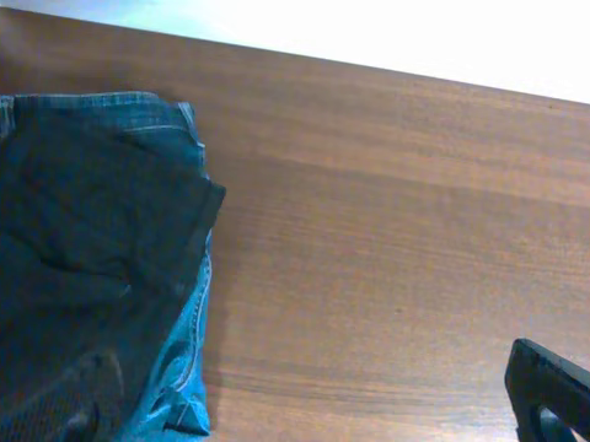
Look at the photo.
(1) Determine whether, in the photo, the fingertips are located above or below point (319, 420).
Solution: above
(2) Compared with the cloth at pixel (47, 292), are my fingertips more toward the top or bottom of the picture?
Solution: bottom
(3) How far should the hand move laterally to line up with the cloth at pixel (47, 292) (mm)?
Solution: left: 220 millimetres
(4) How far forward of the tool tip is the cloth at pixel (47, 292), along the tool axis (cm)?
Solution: 19.4 centimetres
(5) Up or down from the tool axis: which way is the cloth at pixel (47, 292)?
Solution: down
